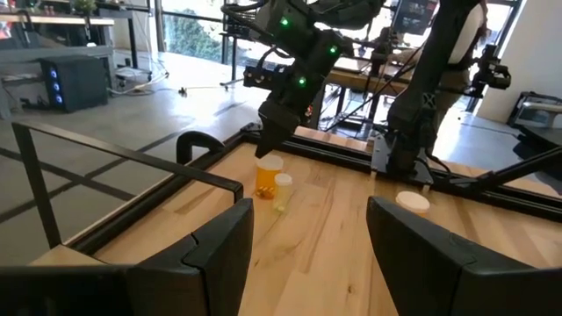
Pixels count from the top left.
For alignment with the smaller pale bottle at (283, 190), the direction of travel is left.
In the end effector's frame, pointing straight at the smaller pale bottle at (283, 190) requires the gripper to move down.
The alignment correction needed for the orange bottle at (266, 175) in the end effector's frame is 0.040 m left and 0.130 m down.
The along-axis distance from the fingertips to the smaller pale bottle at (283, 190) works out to 0.304 m.
